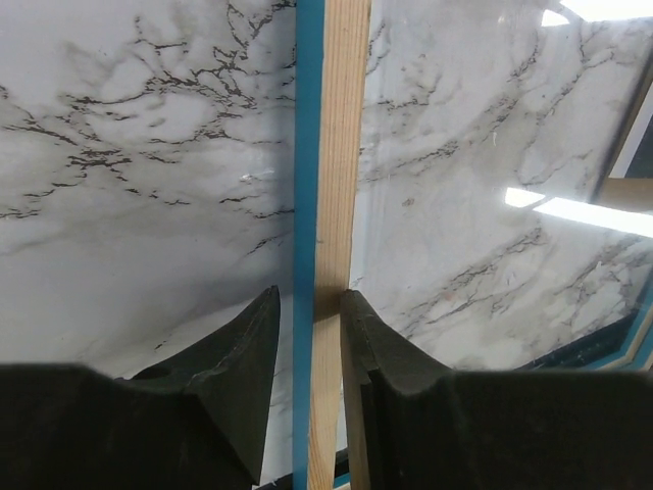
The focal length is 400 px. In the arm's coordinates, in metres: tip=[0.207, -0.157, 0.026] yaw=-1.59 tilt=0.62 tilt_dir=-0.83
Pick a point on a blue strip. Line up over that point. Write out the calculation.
Blue strip: pixel (309, 20)
Going straight down, the gripper lands at: (311, 299)
Error right in the picture ≈ 0.005 m
Error up in the picture ≈ 0.091 m
Picture right, in the arm's axes = (cos(yaw), sin(yaw)) = (cos(-1.59), sin(-1.59)) = (-0.019, -1.000)
Picture up, in the arm's axes = (-sin(yaw), cos(yaw)) = (1.000, -0.019)
Move = error right · picture right + error up · picture up = 0.005 · (-0.019, -1.000) + 0.091 · (1.000, -0.019) = (0.091, -0.007) m
Goal = tip + move = (0.207, -0.157) + (0.091, -0.007) = (0.298, -0.164) m
Distance to move = √(0.091² + (-0.007)²) = 0.091 m
Already lined up (within 0.02 m)? 0.091 ≥ 0.02, so no
